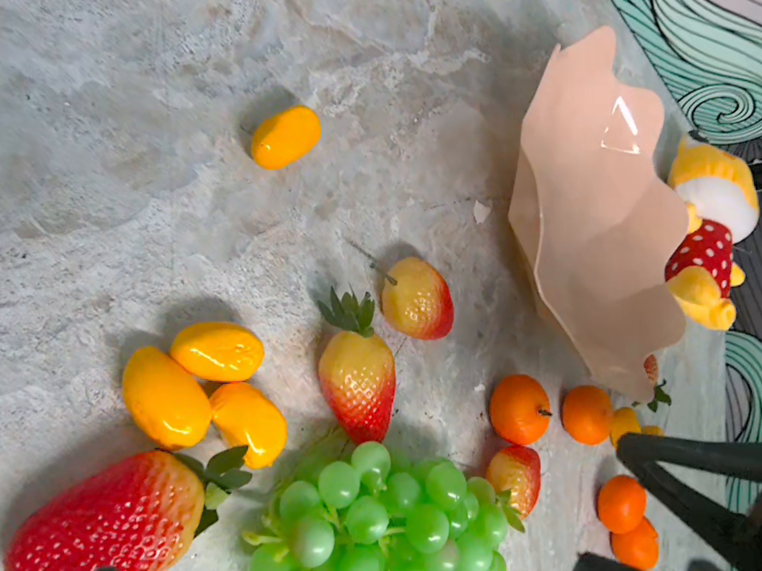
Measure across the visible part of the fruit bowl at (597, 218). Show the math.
True size ≈ 24.1 cm
Edges: (559, 48), (640, 399)
Apparent size = √((640 − 559)² + (399 − 48)²) = 360 px
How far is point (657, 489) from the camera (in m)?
0.263
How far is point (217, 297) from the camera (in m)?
0.252
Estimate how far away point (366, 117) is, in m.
0.330
